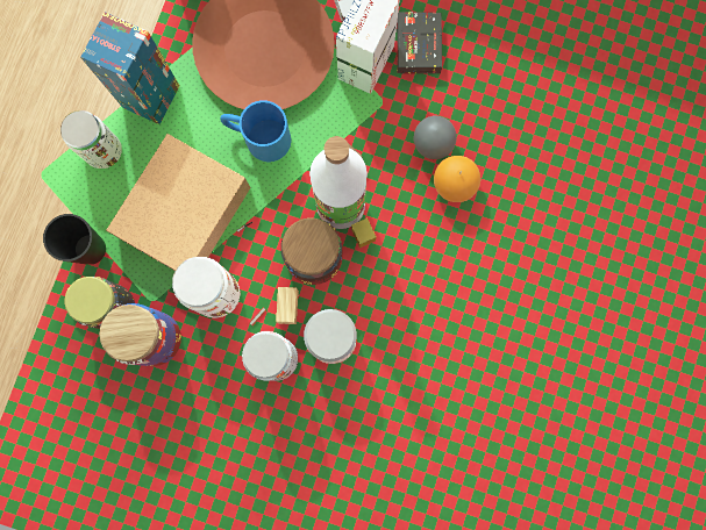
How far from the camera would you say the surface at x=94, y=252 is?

Roughly 117.1 centimeters

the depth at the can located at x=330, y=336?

Roughly 110.1 centimeters

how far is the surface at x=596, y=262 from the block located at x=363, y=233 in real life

Roughly 37.0 centimeters

